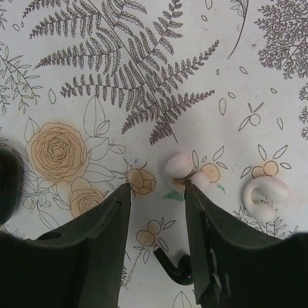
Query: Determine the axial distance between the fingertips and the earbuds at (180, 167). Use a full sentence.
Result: Along the gripper's pointing direction, the earbuds at (180, 167) lies ahead of the fingertips by 0.015 meters.
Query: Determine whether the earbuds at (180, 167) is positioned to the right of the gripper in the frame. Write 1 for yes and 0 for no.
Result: 1
